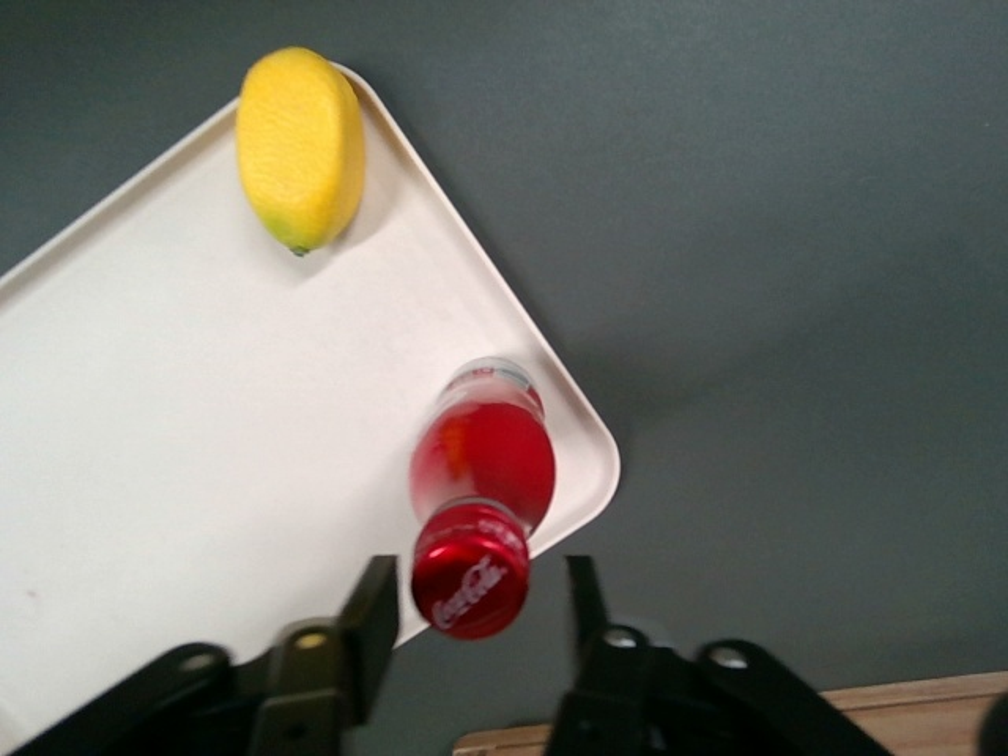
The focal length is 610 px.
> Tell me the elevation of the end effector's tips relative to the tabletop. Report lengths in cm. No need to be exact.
16 cm.
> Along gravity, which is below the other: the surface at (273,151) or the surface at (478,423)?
The surface at (273,151).
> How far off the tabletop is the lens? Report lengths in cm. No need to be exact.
31 cm.
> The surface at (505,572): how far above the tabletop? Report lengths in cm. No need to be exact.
18 cm.
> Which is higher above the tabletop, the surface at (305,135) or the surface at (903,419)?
The surface at (305,135).
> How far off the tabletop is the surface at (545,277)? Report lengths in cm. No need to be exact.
0 cm.
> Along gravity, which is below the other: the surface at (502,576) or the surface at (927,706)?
The surface at (927,706).
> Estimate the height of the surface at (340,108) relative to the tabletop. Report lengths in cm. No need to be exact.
5 cm.
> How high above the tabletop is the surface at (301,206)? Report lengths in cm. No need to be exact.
4 cm.
